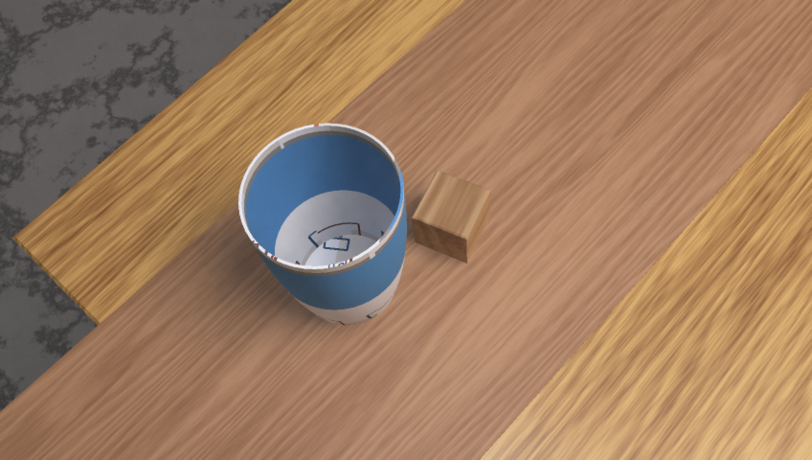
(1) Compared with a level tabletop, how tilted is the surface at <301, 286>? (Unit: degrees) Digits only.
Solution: 87
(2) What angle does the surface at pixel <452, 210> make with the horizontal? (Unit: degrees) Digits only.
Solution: 0
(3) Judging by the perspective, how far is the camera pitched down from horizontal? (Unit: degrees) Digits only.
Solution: 63
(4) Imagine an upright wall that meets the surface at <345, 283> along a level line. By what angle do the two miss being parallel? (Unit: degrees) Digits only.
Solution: 2
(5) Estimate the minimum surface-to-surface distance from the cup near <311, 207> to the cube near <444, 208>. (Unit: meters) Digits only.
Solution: 0.010
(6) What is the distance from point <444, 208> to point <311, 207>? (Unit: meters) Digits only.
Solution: 0.070
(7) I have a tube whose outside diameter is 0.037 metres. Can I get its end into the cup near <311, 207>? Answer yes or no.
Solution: yes
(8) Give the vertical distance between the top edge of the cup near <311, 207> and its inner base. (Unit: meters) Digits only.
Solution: 0.095
